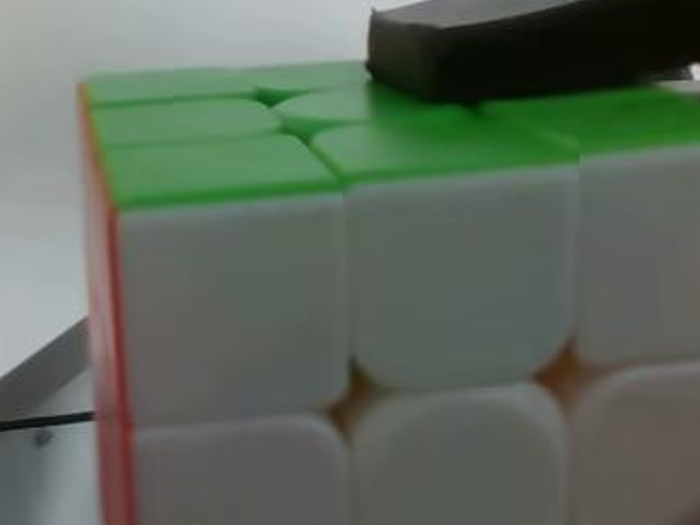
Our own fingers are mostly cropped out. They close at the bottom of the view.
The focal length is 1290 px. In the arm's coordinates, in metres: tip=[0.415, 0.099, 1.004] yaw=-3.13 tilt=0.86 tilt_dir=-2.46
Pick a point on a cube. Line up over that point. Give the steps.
Cube: pixel (451, 409)
Going straight down, the gripper lands at: (219, 520)
Gap right in the image ≈ 0.007 m
Gap up in the image ≈ 0.011 m
Image right, in the arm's axes = (cos(yaw), sin(yaw)) = (cos(-3.13), sin(-3.13)) = (-1.000, -0.012)
Image up, in the arm's axes = (-sin(yaw), cos(yaw)) = (0.012, -1.000)
Move = gap right · image right + gap up · image up = 0.007 · (-1.000, -0.012) + 0.011 · (0.012, -1.000) = (-0.007, -0.011) m
Target = tip + move = (0.415, 0.099) + (-0.007, -0.011) = (0.408, 0.088) m
Distance to move = √((-0.007)² + (-0.011)²) = 0.013 m
Lined up to begin with (within 0.02 m)? 0.013 < 0.02, so yes
